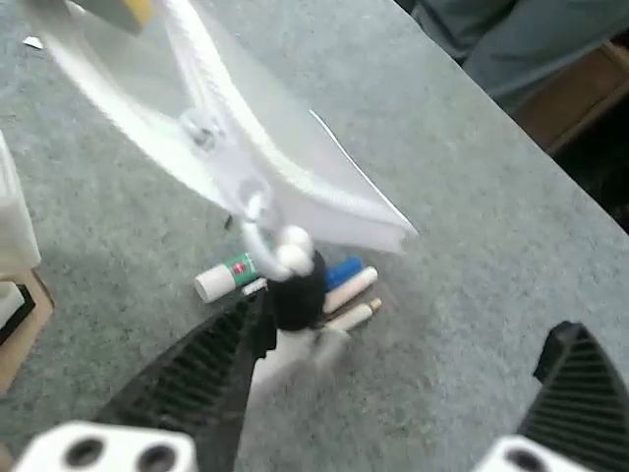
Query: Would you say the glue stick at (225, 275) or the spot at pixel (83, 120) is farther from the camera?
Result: The spot at pixel (83, 120)
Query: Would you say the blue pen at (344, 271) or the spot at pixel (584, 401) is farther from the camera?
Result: The blue pen at (344, 271)
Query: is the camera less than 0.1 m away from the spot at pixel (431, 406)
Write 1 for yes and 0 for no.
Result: 0
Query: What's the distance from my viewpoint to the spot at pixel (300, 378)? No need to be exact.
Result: About 30 cm
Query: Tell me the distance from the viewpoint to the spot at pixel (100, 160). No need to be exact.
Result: About 34 cm
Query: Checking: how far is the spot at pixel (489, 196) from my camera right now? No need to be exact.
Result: About 43 cm
